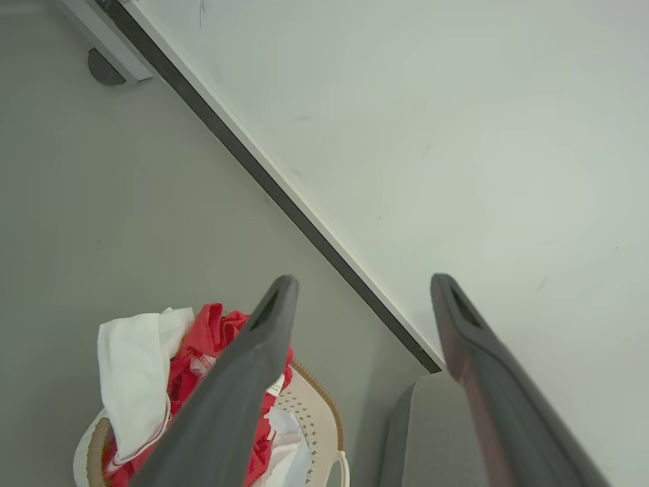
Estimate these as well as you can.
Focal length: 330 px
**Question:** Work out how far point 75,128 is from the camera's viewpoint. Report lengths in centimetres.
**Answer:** About 55.7 centimetres

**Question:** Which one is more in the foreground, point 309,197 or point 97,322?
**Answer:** Point 97,322

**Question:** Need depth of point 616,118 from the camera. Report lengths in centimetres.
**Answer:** About 52.4 centimetres

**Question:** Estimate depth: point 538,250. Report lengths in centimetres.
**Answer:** About 69.4 centimetres

